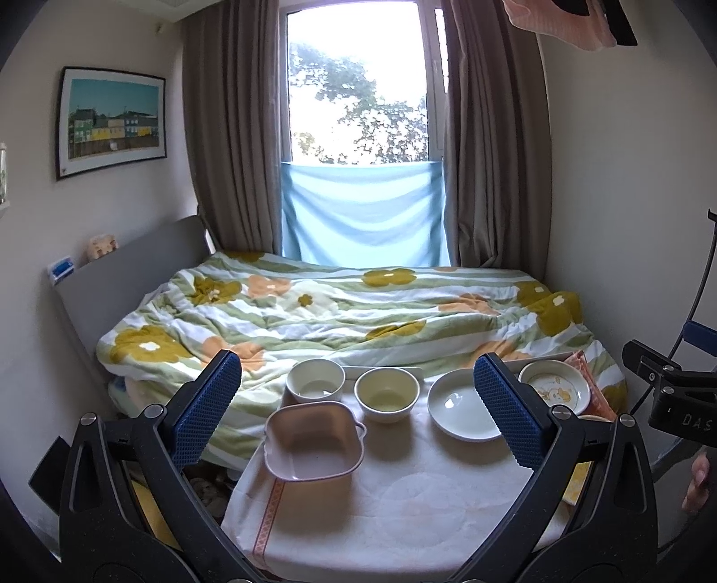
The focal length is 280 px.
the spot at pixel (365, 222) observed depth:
1.68 m
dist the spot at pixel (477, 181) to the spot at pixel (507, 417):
1.53 m
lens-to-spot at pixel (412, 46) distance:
1.28 m
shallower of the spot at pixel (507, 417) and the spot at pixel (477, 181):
The spot at pixel (507, 417)
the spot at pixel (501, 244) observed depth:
1.46 m
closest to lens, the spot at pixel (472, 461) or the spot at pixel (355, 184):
The spot at pixel (472, 461)
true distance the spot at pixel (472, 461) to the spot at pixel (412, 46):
2.01 m
